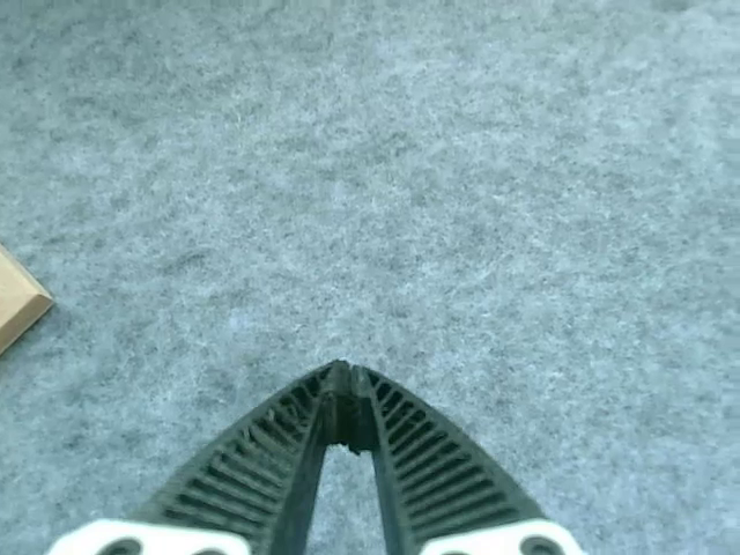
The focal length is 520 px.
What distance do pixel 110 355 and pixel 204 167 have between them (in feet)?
0.235

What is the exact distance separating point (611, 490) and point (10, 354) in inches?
7.29

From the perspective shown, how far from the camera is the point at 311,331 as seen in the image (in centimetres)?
16.2

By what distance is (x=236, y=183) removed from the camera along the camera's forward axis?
0.185 meters

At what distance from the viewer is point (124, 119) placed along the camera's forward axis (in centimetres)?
19.9

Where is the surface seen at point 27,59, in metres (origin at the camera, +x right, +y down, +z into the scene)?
(-0.147, -0.090, 0.214)

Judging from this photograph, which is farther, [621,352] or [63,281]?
[63,281]

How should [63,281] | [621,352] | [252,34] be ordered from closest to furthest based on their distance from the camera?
[621,352], [63,281], [252,34]

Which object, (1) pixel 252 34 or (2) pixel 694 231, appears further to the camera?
(1) pixel 252 34

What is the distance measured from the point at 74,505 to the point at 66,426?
0.077ft

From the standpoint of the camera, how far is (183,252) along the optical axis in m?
0.176

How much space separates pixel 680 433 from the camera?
142 mm

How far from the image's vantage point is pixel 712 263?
6.27 inches

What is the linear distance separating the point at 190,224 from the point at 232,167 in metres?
0.026

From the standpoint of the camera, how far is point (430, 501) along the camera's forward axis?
0.084m

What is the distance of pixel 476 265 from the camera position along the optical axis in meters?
0.166

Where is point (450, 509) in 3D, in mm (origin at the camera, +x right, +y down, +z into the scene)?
(11, 37, 83)

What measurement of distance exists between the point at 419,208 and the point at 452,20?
0.084 metres

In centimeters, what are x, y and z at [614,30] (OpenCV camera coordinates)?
(8.6, -9.2, 19.5)

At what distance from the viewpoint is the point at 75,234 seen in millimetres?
182

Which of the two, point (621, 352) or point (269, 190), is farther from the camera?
point (269, 190)

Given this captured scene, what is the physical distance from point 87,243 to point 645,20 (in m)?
0.218

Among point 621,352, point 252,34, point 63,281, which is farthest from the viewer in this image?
point 252,34
